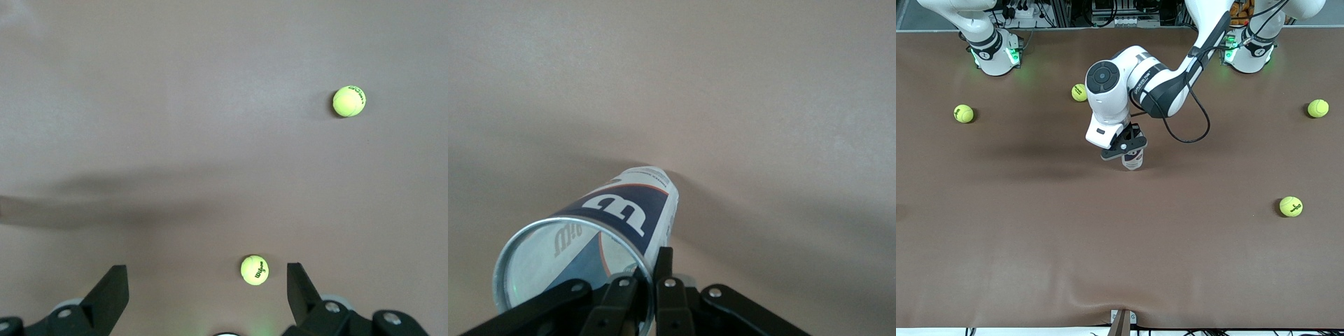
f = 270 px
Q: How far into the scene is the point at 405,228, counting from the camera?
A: About 67.5 centimetres.
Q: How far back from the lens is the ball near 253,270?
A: About 64.0 centimetres.
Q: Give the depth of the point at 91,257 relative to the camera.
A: About 70.6 centimetres.
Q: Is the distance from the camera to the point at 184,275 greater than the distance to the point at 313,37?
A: Yes.
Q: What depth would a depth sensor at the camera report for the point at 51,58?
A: About 62.3 centimetres.
